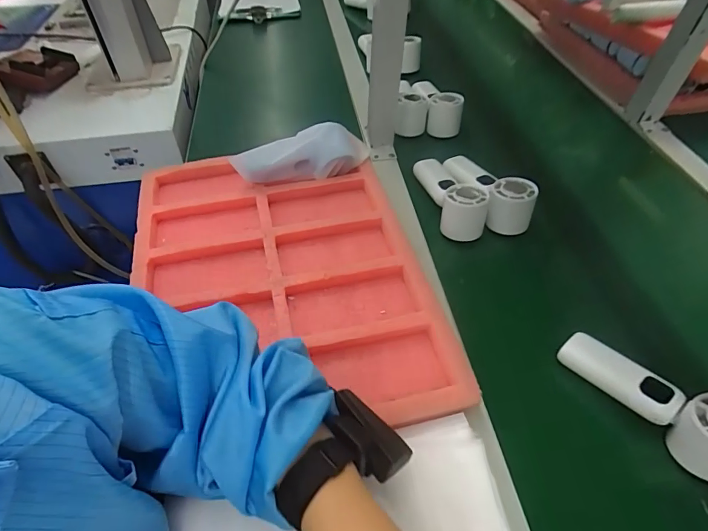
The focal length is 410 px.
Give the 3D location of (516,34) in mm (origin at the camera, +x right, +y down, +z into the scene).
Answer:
(465, -671, 1245)

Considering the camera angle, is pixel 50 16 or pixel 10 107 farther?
pixel 50 16

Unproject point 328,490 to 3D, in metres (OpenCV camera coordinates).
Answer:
(-0.018, 0.148, 0.271)

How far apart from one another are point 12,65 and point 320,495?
864mm

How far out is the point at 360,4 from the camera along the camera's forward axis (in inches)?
40.87

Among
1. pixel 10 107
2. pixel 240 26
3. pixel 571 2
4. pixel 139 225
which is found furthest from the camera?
pixel 240 26

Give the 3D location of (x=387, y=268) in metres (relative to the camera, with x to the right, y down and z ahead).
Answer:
(0.037, 0.004, 0.486)

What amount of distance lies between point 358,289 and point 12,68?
0.739 meters

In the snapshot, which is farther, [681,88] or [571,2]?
[571,2]

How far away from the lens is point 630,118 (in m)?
0.739

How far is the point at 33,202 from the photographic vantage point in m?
0.686

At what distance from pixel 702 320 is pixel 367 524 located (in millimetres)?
788

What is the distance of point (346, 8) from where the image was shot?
106.7 centimetres

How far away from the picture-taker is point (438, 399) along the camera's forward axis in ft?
1.248

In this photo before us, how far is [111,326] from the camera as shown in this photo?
0.731 feet

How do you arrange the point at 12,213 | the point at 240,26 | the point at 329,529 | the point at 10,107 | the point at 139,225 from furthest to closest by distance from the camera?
the point at 240,26
the point at 12,213
the point at 10,107
the point at 139,225
the point at 329,529

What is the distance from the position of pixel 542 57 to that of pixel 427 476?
974mm

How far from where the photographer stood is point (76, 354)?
20.6cm

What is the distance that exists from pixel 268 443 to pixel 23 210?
2.367ft

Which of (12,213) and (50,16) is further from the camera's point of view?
(50,16)

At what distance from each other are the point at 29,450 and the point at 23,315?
2.78 inches

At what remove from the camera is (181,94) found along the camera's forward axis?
77.9 centimetres

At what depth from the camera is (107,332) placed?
21.9 cm
